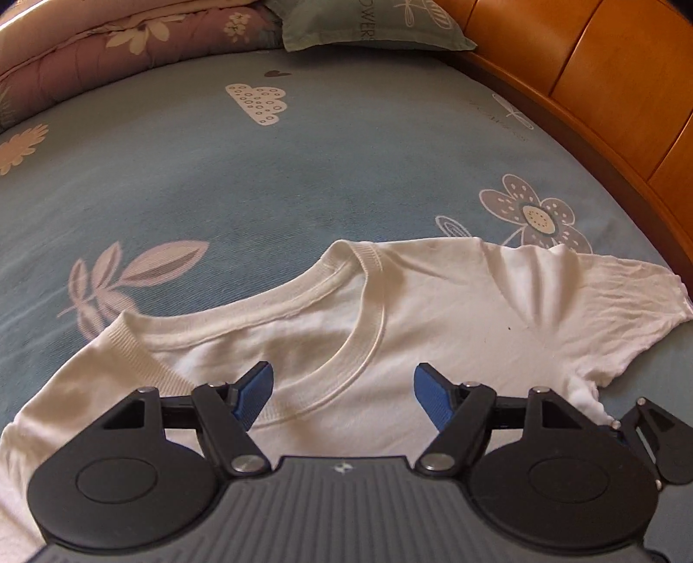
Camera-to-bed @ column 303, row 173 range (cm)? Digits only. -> 27.3
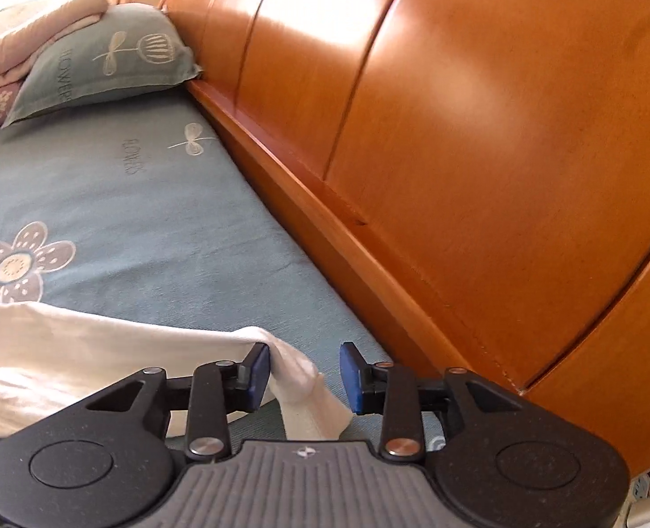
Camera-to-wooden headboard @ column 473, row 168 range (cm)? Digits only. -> 18.9
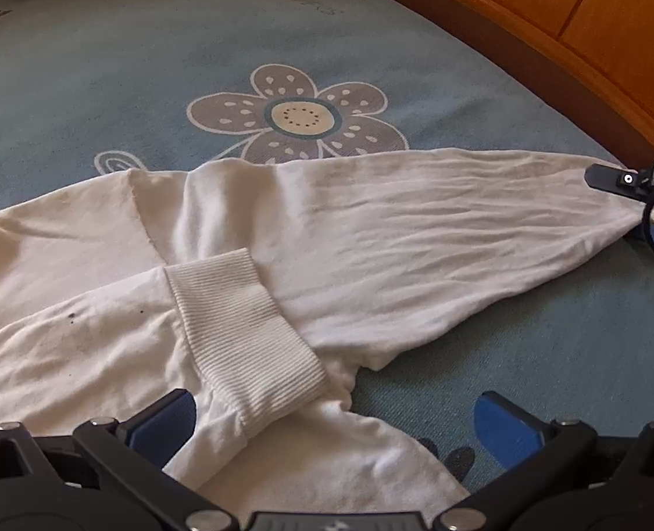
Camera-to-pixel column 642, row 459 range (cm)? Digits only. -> 6.4
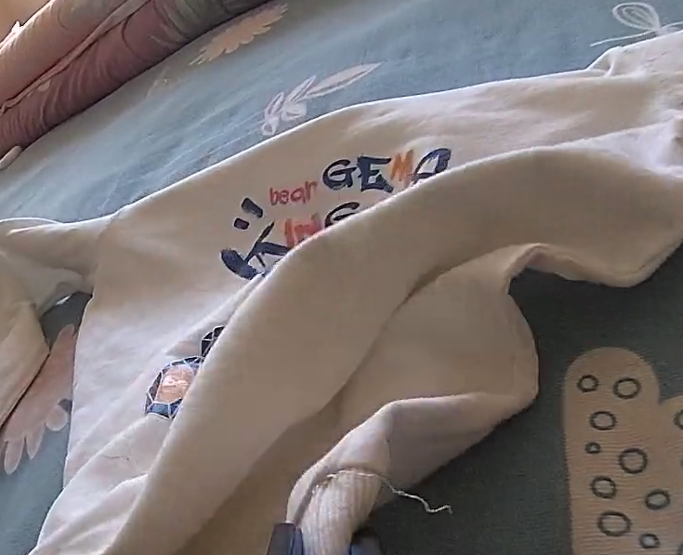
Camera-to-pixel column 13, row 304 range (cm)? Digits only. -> 50.5
